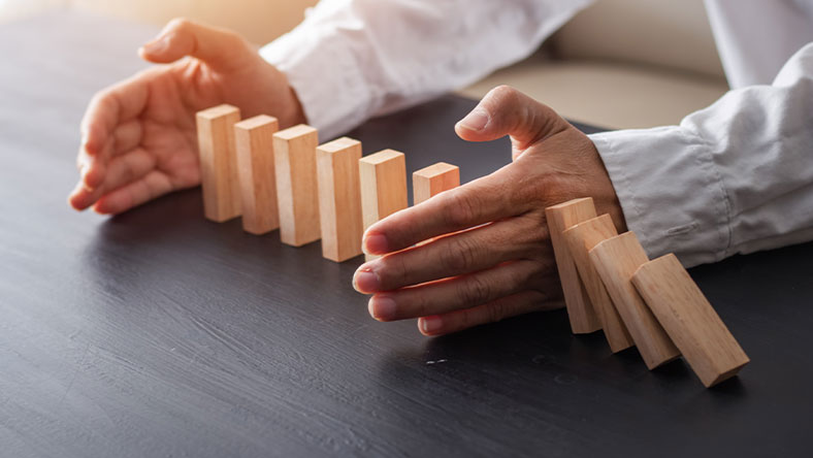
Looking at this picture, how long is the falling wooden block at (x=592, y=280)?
Around 72mm.
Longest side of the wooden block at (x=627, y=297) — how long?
Around 72mm.
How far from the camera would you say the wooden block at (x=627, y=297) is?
Around 704mm.
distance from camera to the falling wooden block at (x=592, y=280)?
Around 724mm.
